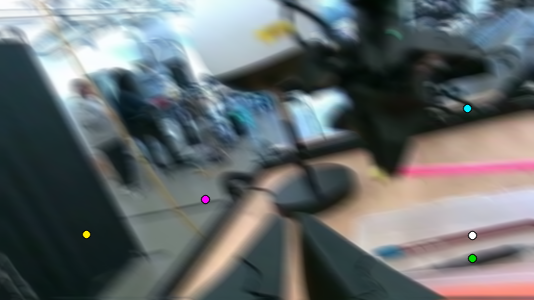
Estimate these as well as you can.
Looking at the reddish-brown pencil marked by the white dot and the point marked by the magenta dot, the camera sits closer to the reddish-brown pencil marked by the white dot.
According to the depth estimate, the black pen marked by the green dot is 0.34 m from the camera.
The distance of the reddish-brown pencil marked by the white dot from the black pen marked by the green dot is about 0.04 m.
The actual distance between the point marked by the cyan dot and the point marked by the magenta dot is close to 2.88 m.
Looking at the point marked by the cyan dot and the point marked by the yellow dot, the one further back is the point marked by the yellow dot.
